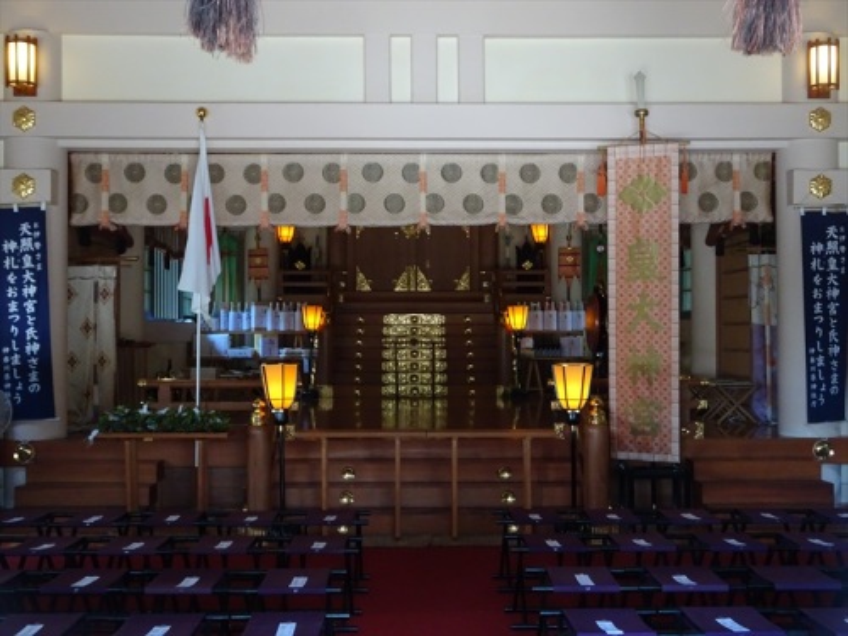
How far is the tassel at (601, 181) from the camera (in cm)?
814.9
